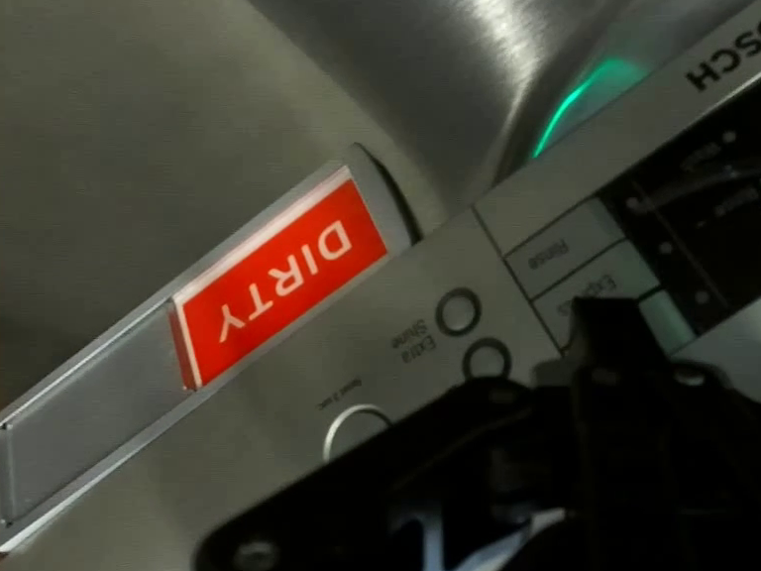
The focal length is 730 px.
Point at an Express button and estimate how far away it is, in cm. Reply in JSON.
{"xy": [593, 283], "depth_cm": 18.2}
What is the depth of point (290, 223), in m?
0.244
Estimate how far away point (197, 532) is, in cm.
21.0
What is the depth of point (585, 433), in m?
0.103
